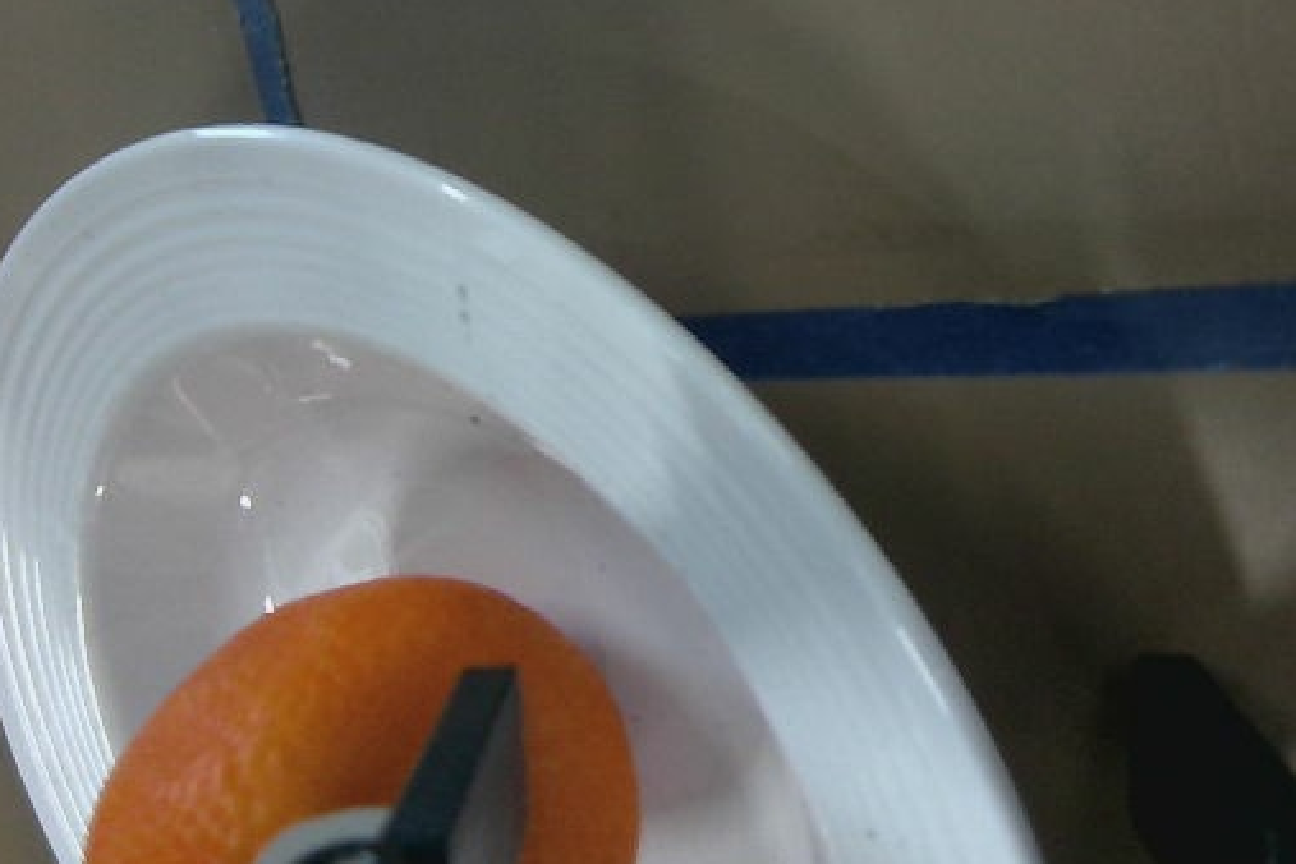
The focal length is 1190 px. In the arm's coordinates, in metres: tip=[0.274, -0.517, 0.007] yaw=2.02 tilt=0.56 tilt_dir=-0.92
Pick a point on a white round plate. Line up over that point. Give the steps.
White round plate: at (282, 364)
Spot straight below the gripper: (849, 673)
Error right in the picture ≈ -0.084 m
Error up in the picture ≈ 0.040 m
Picture right, in the arm's axes = (cos(yaw), sin(yaw)) = (cos(2.02), sin(2.02)) = (-0.434, 0.901)
Picture up, in the arm's axes = (-sin(yaw), cos(yaw)) = (-0.901, -0.434)
Move = error right · picture right + error up · picture up = -0.084 · (-0.434, 0.901) + 0.040 · (-0.901, -0.434) = (0.000, -0.093) m
Goal = tip + move = (0.274, -0.517) + (0.000, -0.093) = (0.274, -0.610) m
Length of the move = √(0.000² + (-0.093)²) = 0.093 m
Already lined up (within 0.02 m)? 0.093 ≥ 0.02, so no
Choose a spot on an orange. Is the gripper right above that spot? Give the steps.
Orange: at (310, 711)
Spot straight below the gripper: (849, 673)
Error right in the picture ≈ -0.049 m
Error up in the picture ≈ 0.008 m, ignoring height (the point only appears below the landing spot because of the viewpoint)
Picture right, in the arm's axes = (cos(yaw), sin(yaw)) = (cos(2.02), sin(2.02)) = (-0.434, 0.901)
Picture up, in the arm's axes = (-sin(yaw), cos(yaw)) = (-0.901, -0.434)
Move = error right · picture right + error up · picture up = -0.049 · (-0.434, 0.901) + 0.008 · (-0.901, -0.434) = (0.014, -0.048) m
Goal = tip + move = (0.274, -0.517) + (0.014, -0.048) = (0.288, -0.565) m
Length of the move = √(0.014² + (-0.048)²) = 0.050 m
Lined up (within 0.02 m)? 0.050 ≥ 0.02, so no
